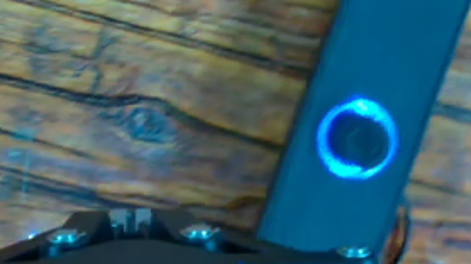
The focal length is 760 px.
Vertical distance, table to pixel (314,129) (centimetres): 5.6
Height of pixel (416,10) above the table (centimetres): 5.9
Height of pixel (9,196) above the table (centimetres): 0.0
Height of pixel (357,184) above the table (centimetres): 6.0
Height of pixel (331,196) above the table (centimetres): 5.9
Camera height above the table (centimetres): 42.0
